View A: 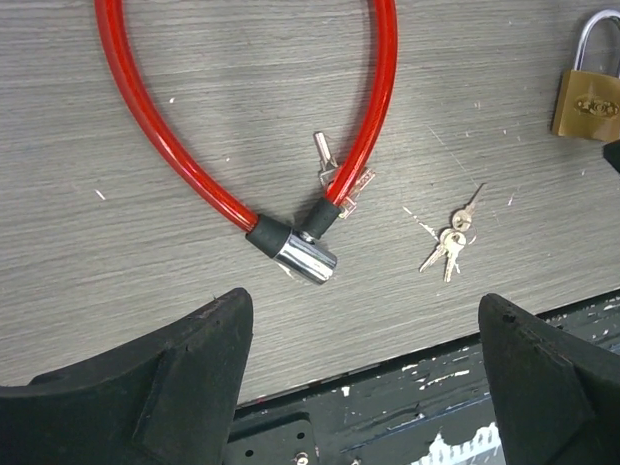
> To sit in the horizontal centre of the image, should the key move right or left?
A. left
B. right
A. left
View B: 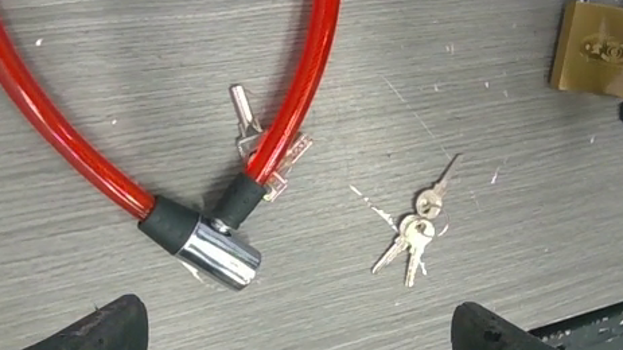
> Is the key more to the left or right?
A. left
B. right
B. right
